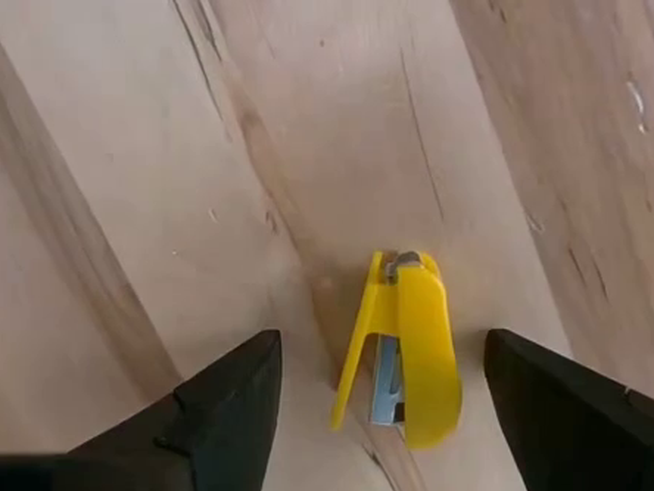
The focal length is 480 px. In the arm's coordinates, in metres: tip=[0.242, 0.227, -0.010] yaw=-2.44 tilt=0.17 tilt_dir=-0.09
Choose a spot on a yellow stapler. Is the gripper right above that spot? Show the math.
Yellow stapler: at (404, 354)
Going straight down, the gripper lands at: (390, 346)
Gap right in the picture ≈ 0.003 m
Gap up in the picture ≈ 0.003 m
Picture right, in the arm's axes = (cos(yaw), sin(yaw)) = (cos(-2.44), sin(-2.44)) = (-0.764, -0.645)
Picture up, in the arm's axes = (-sin(yaw), cos(yaw)) = (0.645, -0.764)
Move = gap right · picture right + gap up · picture up = 0.003 · (-0.764, -0.645) + 0.003 · (0.645, -0.764) = (0.000, -0.004) m
Goal = tip + move = (0.242, 0.227) + (0.000, -0.004) = (0.242, 0.223) m
Length of the move = √(0.000² + (-0.004)²) = 0.004 m
Lined up (within 0.02 m)? 0.004 < 0.02, so yes
